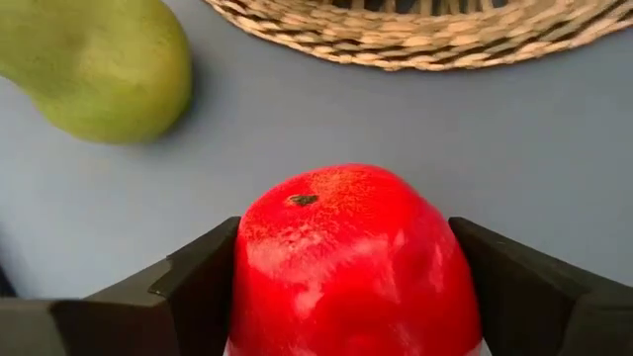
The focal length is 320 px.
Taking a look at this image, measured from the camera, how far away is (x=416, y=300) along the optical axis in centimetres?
7.1

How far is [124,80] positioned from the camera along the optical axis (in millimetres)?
147

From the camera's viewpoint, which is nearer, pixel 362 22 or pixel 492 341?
pixel 492 341

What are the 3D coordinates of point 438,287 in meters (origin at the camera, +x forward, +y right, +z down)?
(0.074, 0.028, 0.025)

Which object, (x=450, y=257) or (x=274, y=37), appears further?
(x=274, y=37)

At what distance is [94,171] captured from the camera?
189mm

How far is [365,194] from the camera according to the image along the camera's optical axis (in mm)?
84

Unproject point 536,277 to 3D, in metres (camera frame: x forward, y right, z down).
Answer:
(0.069, 0.047, 0.021)

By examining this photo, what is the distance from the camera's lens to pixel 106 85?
145 mm

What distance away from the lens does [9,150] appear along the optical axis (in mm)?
205

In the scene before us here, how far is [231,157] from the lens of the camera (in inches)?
6.82

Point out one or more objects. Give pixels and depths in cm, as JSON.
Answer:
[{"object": "red apple", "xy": [357, 258], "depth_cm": 7.1}]

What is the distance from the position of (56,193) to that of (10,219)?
1.37 inches

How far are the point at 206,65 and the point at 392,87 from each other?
10.8cm

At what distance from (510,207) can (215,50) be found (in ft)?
0.581

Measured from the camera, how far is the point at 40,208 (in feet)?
0.629

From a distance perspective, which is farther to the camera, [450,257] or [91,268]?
[91,268]

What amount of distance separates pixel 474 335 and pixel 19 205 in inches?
9.95
